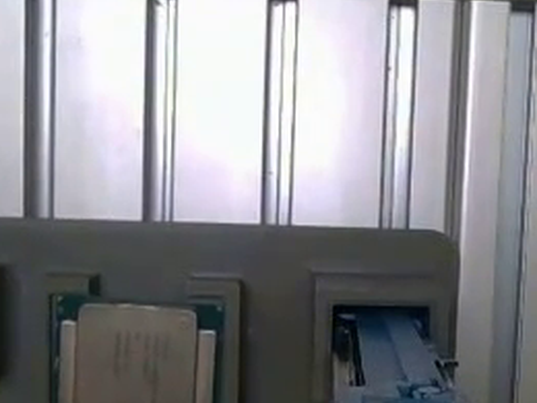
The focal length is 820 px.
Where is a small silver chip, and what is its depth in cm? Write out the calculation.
Pixel: (133, 391)
Edge pixels: (76, 369), (195, 374)
Size in pixels = sqrt((195 - 76)**2 + (374 - 369)**2) = 119 px
Physical size ~ 3.7 cm
Depth = focal length * physical size / size in pixels = 820 * 3.7 / 119 = 25.5 cm
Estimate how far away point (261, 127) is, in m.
0.269
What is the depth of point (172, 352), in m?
0.253
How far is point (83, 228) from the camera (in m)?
0.263
